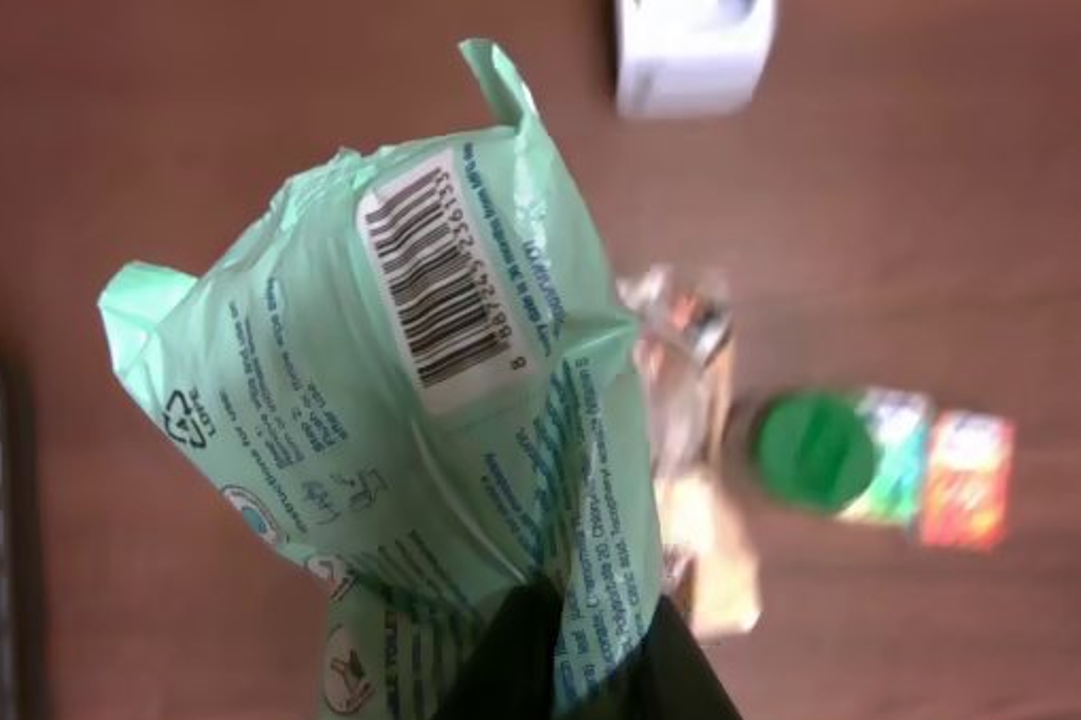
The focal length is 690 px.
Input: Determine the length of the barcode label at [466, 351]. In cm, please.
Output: 3.0cm
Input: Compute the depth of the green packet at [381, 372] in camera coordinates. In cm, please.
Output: 9.3cm
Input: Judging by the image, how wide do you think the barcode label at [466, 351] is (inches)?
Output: 0.6in
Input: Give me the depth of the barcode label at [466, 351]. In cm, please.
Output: 9.0cm
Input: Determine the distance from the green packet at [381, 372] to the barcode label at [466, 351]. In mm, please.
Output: 13mm
